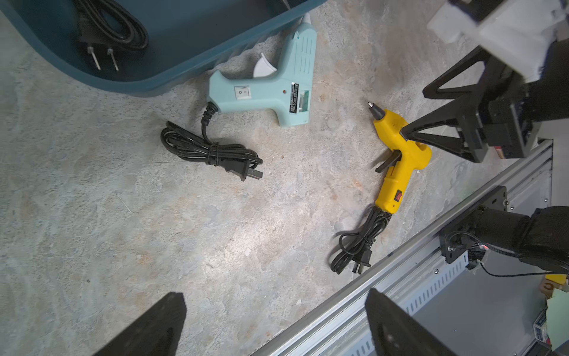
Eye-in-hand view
Query: Are my finger tips less than 0.1 metres off from the pale teal glue gun at (277, 89)? Write 1 for yes and 0 for no.
Result: 0
